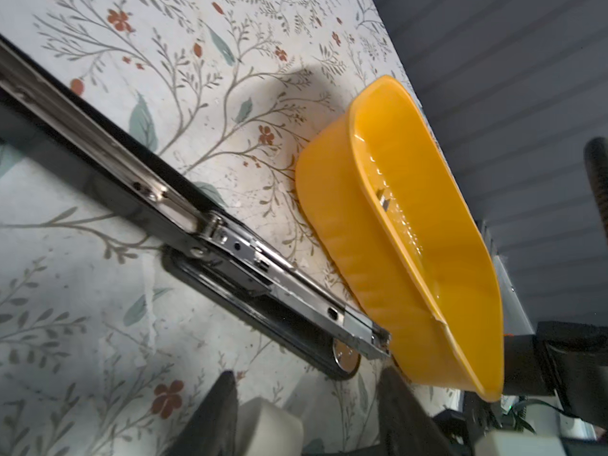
Q1. The yellow bin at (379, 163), relative to the gripper: left side or right side?
a. left b. right
A1. b

Q2. distance camera the yellow bin
a. 20.5 centimeters b. 34.6 centimeters c. 12.2 centimeters
A2. b

